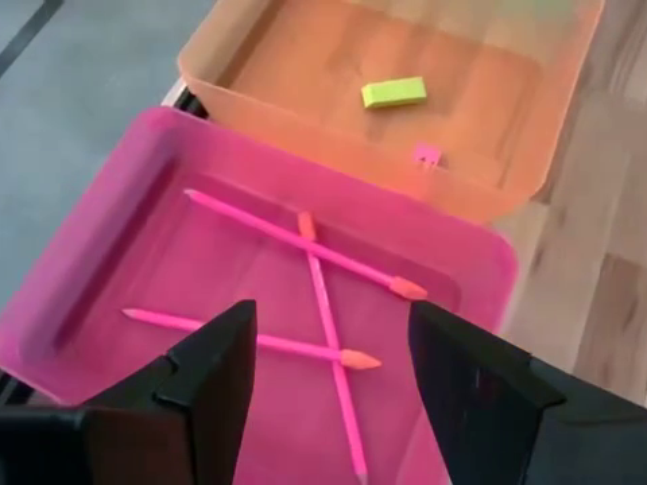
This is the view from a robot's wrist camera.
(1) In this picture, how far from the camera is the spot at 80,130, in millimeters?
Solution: 1336
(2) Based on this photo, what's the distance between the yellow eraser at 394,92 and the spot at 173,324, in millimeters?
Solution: 245
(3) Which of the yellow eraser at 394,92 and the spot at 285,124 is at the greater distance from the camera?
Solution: yellow eraser at 394,92
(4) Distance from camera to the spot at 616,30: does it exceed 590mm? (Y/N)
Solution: N.
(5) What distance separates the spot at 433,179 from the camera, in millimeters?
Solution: 287
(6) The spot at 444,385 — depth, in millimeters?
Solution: 88
